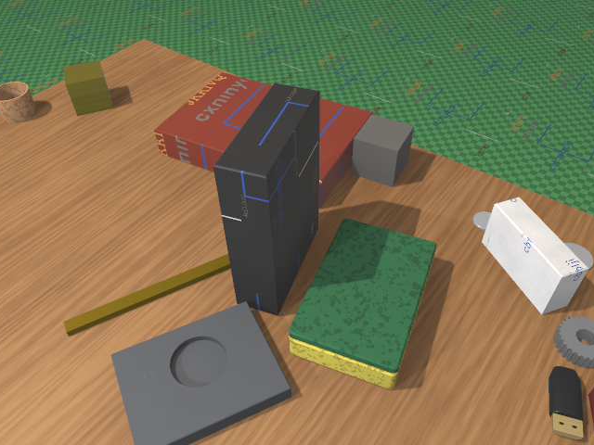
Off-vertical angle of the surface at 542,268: 0°
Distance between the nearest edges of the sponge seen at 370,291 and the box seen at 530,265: 1.7 inches
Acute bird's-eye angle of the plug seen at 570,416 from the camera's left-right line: 72°
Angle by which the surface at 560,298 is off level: 90°
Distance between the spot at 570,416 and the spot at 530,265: 3.5 inches
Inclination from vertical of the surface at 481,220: 89°
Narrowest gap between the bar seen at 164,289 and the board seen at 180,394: 1.3 inches
